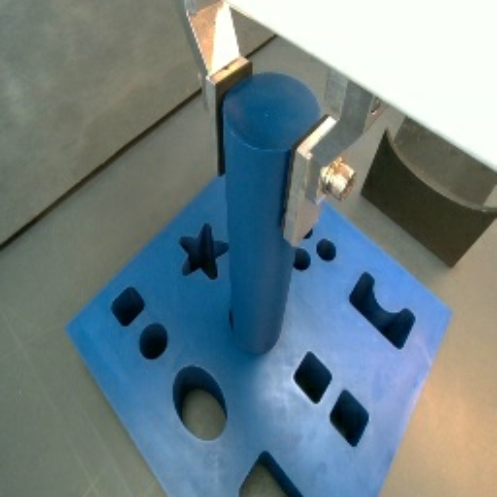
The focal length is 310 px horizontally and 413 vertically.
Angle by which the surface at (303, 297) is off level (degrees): 1
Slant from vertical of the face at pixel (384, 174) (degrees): 0
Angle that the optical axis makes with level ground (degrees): 55
